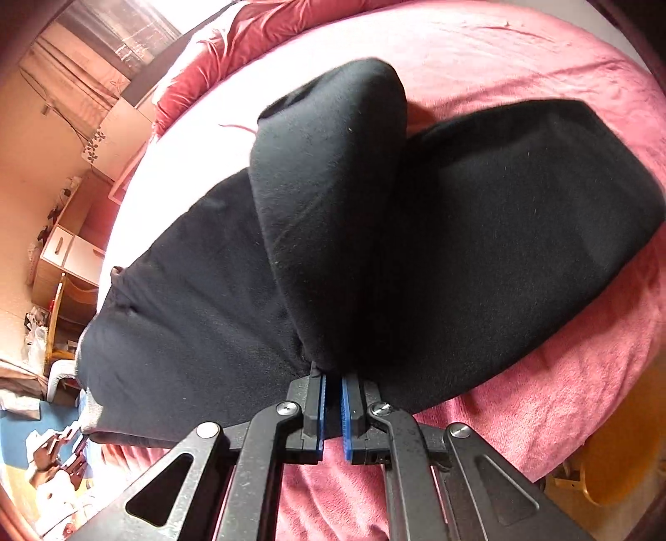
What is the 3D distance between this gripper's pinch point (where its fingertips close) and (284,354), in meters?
0.04

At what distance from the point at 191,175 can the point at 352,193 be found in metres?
0.35

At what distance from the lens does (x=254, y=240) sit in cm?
17.5

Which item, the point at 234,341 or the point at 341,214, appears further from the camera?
the point at 234,341

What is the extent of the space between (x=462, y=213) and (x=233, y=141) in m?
0.33

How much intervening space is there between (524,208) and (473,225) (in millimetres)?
37

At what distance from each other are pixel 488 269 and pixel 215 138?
17.59 inches

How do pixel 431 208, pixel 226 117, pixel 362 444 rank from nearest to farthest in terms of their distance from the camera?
pixel 362 444 → pixel 431 208 → pixel 226 117

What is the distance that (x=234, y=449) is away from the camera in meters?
0.06

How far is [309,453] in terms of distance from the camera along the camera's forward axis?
0.213 feet

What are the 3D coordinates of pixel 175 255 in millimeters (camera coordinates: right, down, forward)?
(-144, -31, 205)

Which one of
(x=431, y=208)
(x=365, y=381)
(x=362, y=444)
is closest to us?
(x=362, y=444)

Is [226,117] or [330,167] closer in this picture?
[330,167]

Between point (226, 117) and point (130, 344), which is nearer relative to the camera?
point (130, 344)

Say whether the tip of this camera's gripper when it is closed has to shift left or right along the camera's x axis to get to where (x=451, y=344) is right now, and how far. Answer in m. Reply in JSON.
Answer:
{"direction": "right", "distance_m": 0.055}

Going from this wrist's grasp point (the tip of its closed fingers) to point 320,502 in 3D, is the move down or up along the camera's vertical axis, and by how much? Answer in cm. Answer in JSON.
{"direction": "down", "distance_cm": 8.3}

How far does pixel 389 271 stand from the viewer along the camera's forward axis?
0.13 m

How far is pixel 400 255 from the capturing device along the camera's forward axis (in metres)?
0.13

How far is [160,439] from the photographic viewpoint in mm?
151

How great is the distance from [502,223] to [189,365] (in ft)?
0.76

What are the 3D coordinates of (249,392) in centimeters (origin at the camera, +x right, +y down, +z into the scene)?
(-5.2, 6.6, 15.0)

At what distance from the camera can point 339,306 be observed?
107mm

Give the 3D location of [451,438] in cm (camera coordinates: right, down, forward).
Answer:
(3.6, 4.4, 6.0)

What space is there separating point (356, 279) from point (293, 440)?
0.07m

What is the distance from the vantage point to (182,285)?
0.20m

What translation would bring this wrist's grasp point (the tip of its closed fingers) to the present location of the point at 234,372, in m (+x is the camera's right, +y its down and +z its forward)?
(-0.066, 0.020, 0.029)

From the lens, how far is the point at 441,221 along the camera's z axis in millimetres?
127
